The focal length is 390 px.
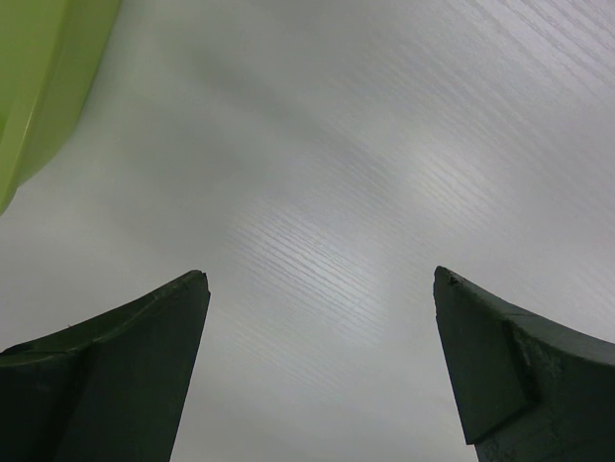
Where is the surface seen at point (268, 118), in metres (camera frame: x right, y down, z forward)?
(-0.022, -0.063, 0.219)

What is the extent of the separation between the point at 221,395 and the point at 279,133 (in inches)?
8.19

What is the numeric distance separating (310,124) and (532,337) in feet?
0.547

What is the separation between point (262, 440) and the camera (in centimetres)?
32.0

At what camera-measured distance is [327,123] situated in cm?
21.7

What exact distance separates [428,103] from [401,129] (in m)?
0.019

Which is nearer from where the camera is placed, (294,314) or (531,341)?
(531,341)

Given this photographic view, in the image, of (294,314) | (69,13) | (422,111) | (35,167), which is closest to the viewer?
(69,13)

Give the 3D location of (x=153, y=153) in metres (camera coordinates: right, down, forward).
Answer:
(-0.092, -0.046, 0.232)

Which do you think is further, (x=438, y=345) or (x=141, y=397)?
(x=438, y=345)

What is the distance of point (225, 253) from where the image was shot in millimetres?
255

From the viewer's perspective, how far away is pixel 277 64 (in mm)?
207

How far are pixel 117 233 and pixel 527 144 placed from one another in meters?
0.256

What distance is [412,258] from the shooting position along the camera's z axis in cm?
24.5

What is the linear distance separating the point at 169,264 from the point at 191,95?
0.111 metres

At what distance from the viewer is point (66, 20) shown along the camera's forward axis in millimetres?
138

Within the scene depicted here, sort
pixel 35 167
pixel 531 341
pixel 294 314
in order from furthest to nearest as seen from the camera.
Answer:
pixel 294 314 → pixel 35 167 → pixel 531 341

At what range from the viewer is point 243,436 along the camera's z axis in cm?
32.0

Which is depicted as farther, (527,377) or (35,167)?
(35,167)

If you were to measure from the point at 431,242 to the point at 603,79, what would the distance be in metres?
0.123

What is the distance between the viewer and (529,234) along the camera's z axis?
232mm

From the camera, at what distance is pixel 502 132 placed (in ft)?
0.690

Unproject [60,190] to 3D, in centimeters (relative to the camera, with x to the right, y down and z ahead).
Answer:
(-15.6, -2.5, 24.7)
